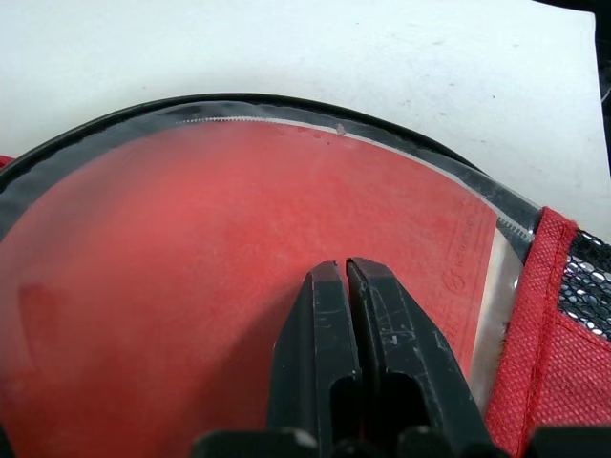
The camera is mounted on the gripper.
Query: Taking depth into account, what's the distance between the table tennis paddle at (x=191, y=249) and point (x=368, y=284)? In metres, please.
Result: 0.058 metres.
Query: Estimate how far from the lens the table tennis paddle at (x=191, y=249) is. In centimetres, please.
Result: 11.3 centimetres.
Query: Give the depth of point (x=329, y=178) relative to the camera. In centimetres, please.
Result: 13.7 centimetres.
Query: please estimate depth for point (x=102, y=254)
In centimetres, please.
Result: 10.9 centimetres.
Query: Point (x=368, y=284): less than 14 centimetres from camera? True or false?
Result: True.
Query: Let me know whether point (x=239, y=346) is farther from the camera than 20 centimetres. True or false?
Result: False.
